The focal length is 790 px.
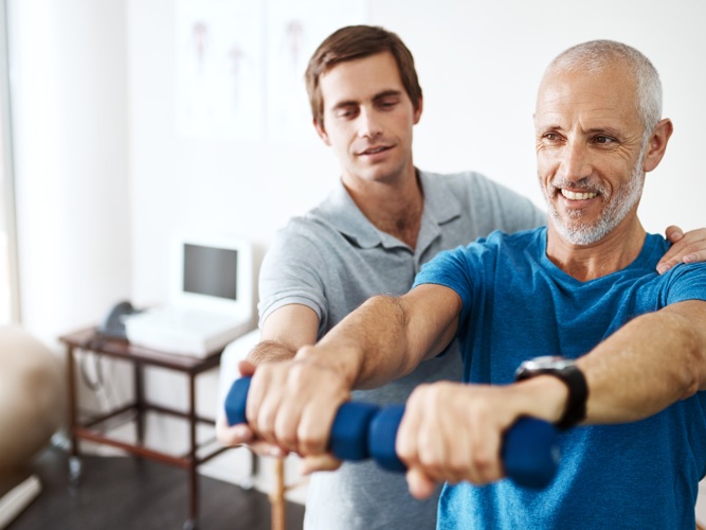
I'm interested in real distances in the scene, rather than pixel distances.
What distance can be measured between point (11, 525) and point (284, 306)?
2.43m

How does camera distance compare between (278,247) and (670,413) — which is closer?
(670,413)

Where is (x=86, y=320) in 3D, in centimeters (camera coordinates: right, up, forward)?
(-129, -27, 382)

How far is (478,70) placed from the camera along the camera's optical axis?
2.93 metres

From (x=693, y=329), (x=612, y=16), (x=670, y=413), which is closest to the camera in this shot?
(x=693, y=329)

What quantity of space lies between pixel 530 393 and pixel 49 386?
299 centimetres

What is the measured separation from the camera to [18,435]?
3204 millimetres

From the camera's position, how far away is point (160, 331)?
10.8ft

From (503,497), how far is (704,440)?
0.31 m

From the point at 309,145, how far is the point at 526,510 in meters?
2.36

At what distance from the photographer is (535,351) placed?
3.97 feet

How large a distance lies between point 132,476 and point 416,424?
3240mm

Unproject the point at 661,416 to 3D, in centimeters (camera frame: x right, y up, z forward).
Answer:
(44, -22, 113)

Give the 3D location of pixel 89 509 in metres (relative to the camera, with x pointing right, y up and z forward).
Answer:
(-1.11, -1.03, 3.33)

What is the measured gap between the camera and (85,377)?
383cm

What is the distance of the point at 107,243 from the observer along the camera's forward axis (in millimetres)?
3828

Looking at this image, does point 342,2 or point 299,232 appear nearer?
point 299,232

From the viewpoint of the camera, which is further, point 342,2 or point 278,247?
point 342,2

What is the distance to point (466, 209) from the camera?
1714mm

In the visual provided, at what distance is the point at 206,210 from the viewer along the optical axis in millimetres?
3685

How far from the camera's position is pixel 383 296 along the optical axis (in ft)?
3.77

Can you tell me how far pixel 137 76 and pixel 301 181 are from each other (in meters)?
1.04

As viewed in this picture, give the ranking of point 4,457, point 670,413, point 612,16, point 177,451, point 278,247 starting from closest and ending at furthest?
point 670,413 < point 278,247 < point 612,16 < point 4,457 < point 177,451
